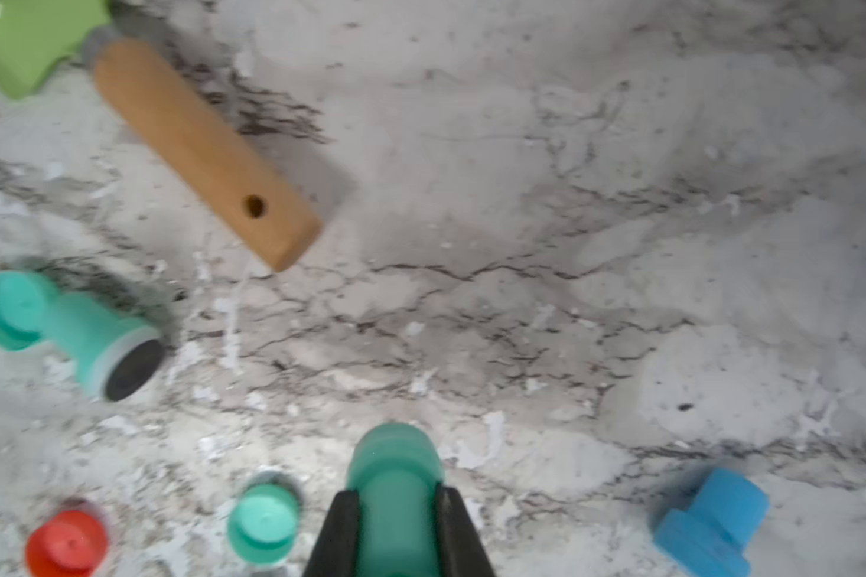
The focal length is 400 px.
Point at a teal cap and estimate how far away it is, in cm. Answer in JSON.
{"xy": [266, 514], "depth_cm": 15.4}
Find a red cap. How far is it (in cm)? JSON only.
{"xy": [65, 548], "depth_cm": 15.5}
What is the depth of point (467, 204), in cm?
14.6
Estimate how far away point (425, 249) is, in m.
0.147
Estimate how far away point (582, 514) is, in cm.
16.0
